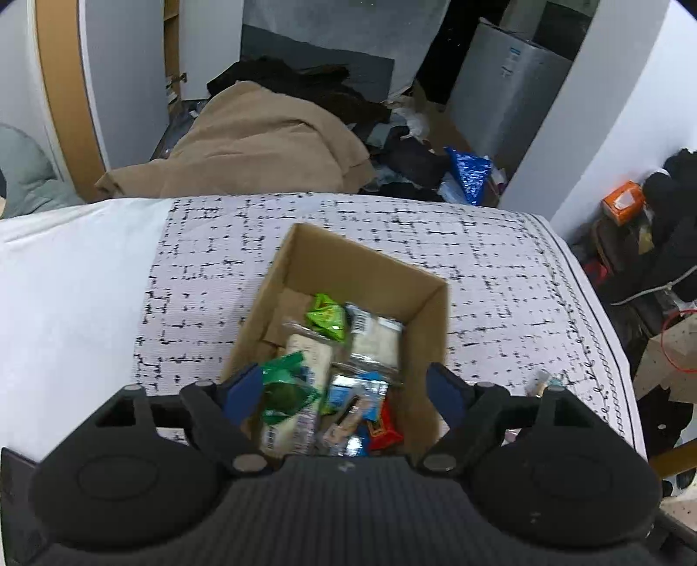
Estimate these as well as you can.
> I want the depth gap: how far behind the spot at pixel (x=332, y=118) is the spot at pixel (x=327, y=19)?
1.6 feet
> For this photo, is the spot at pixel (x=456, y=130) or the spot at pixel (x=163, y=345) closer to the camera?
the spot at pixel (x=163, y=345)
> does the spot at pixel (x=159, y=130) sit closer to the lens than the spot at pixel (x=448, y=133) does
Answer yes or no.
yes
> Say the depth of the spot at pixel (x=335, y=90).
4.3 feet
